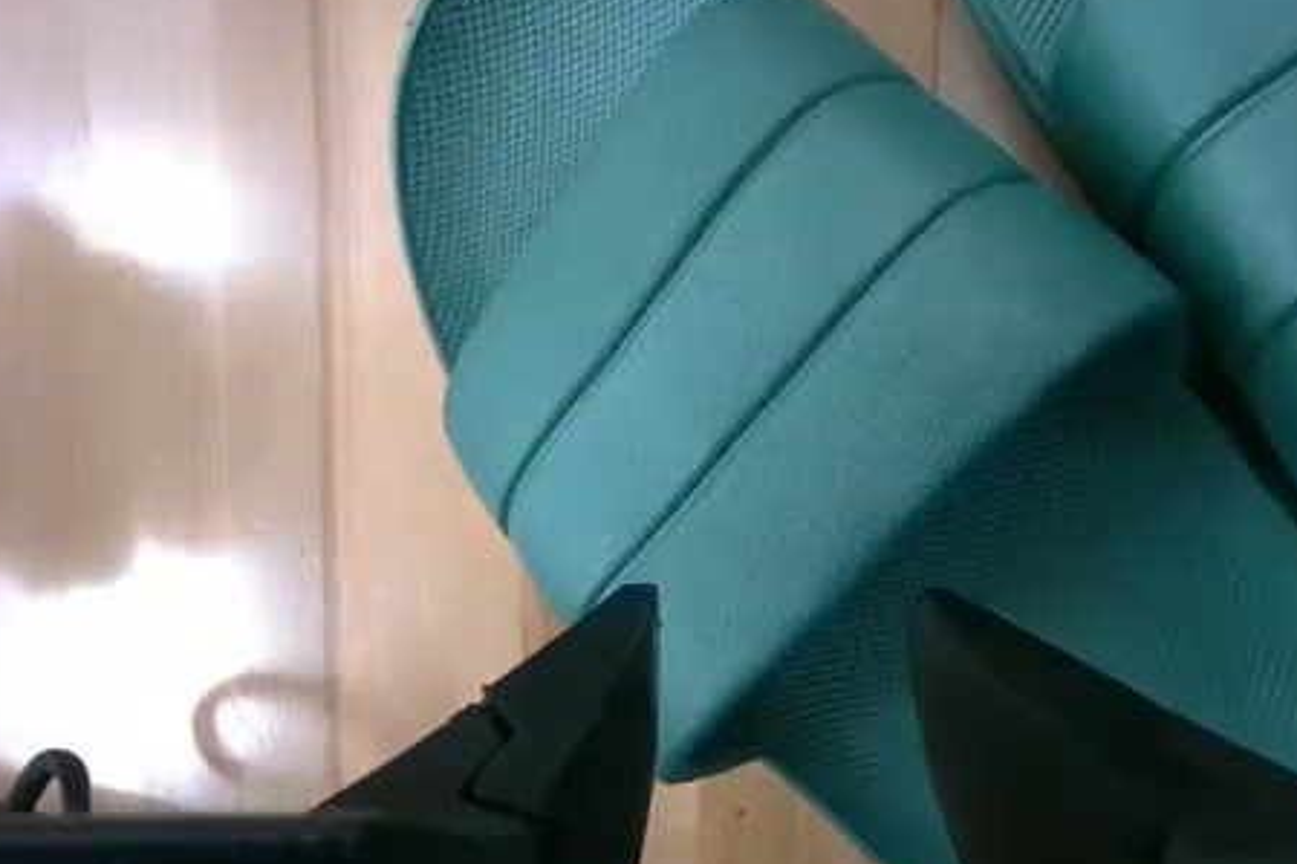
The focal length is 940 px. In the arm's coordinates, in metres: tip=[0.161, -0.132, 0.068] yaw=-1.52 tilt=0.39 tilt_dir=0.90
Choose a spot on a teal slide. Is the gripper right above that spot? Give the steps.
Teal slide: at (824, 400)
Spot straight below the gripper: (823, 582)
Offset right in the picture ≈ -0.001 m
Offset up in the picture ≈ 0.026 m
Picture right, in the arm's axes = (cos(yaw), sin(yaw)) = (cos(-1.52), sin(-1.52)) = (0.051, -0.999)
Picture up, in the arm's axes = (-sin(yaw), cos(yaw)) = (0.999, 0.051)
Move = offset right × picture right + offset up × picture up = -0.001 × (0.051, -0.999) + 0.026 × (0.999, 0.051) = (0.026, 0.002) m
Target = tip + move = (0.161, -0.132) + (0.026, 0.002) = (0.187, -0.130) m
Length of the move = √(0.026² + 0.002²) = 0.026 m
Lined up (within 0.02 m)? 0.026 ≥ 0.02, so no
